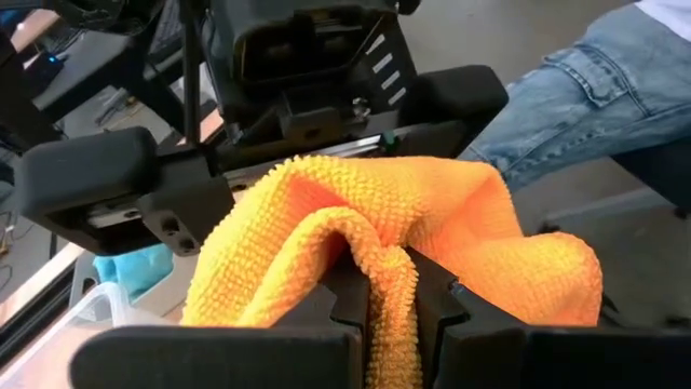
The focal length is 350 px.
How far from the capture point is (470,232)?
0.101m

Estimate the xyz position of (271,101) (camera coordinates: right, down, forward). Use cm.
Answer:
(-2.9, -3.7, 13.4)

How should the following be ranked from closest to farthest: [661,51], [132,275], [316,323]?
[316,323] → [132,275] → [661,51]

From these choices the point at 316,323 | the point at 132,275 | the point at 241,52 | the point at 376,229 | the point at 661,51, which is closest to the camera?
the point at 316,323

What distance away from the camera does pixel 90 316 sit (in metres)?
0.323

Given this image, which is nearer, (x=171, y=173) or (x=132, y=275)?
(x=171, y=173)

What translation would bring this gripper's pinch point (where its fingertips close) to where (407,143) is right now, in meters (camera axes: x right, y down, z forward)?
(0.015, -0.042, 0.040)

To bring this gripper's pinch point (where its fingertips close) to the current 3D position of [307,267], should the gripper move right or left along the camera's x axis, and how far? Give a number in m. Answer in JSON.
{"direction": "left", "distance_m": 0.019}

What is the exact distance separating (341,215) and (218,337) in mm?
46

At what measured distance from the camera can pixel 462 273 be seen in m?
0.091

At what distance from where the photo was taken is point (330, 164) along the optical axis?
0.087m

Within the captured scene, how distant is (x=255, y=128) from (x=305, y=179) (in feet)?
0.197

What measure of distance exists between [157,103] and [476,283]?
1.060m

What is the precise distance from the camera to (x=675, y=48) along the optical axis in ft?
1.621

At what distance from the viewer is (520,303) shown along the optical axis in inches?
3.47

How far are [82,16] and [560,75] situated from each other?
62.1cm

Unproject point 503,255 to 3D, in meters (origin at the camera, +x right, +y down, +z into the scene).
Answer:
(0.043, 0.016, 0.096)

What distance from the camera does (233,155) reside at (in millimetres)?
135

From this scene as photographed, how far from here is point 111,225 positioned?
0.127 m

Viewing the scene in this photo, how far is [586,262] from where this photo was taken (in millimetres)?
96

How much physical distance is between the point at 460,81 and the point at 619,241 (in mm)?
1081

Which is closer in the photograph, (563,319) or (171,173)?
(563,319)

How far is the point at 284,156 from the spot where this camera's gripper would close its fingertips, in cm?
6.2

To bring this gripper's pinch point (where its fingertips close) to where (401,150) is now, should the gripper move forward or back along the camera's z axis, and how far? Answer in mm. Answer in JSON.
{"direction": "forward", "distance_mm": 42}

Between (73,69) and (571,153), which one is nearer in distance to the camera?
(571,153)

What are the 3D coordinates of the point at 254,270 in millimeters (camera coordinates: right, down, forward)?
(-22, 17, 82)

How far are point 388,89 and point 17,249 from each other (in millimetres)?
3826
